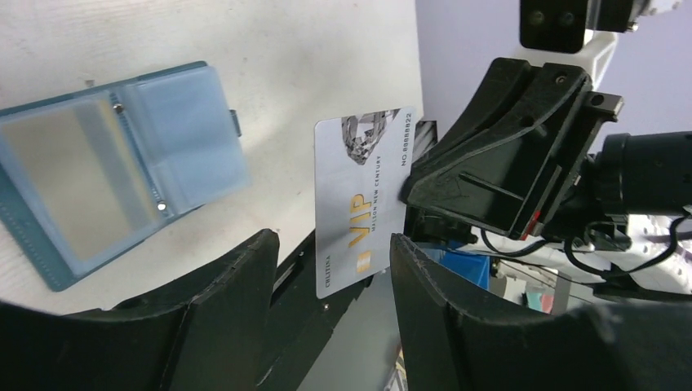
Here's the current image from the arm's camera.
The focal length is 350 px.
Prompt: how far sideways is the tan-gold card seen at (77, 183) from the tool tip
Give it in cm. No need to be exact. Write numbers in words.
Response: fifteen centimetres to the left

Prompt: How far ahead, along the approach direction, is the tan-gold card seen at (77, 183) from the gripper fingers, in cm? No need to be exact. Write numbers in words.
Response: five centimetres

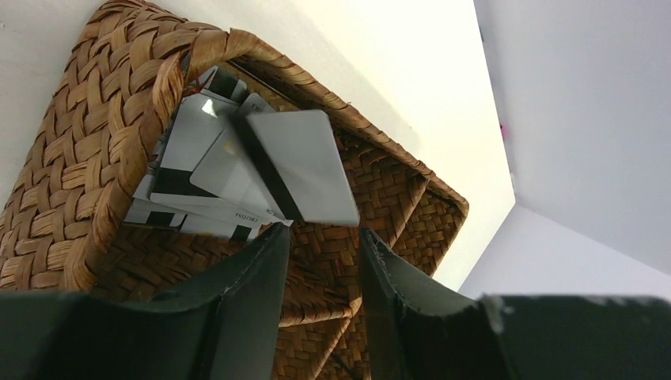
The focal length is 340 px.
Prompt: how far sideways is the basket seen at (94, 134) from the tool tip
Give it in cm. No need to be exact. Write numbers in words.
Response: six centimetres to the left

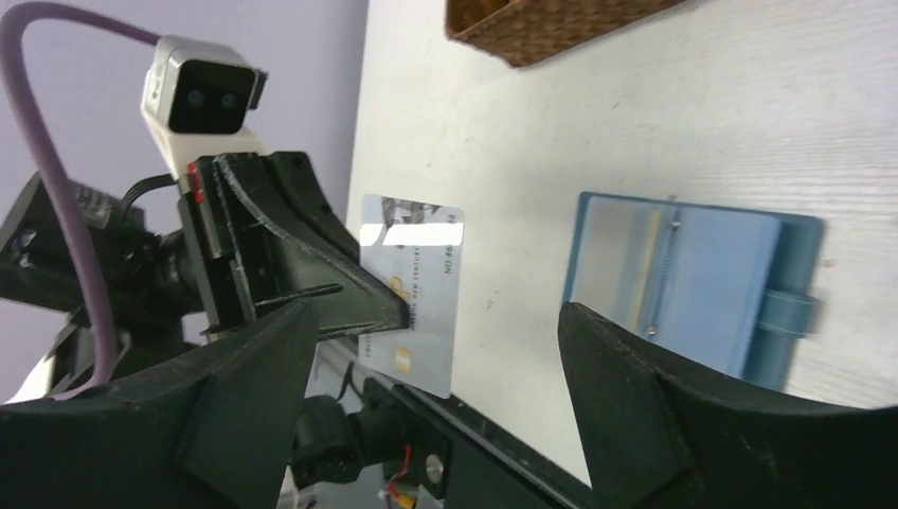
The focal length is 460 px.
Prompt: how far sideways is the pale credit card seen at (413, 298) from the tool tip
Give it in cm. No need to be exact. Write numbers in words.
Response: one centimetre to the left

